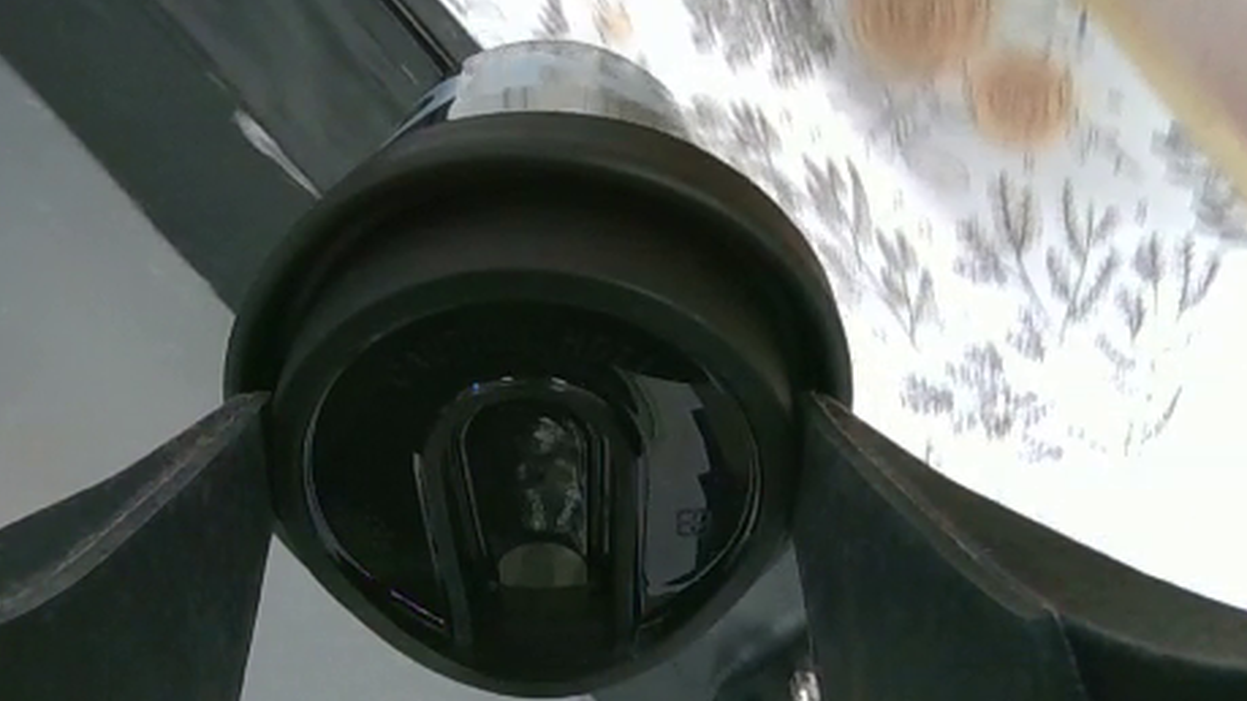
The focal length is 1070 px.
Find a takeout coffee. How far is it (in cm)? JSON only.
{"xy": [544, 243], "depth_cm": 12.6}
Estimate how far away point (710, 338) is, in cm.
12.7
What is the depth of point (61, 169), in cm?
38.5
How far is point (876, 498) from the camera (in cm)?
11.1
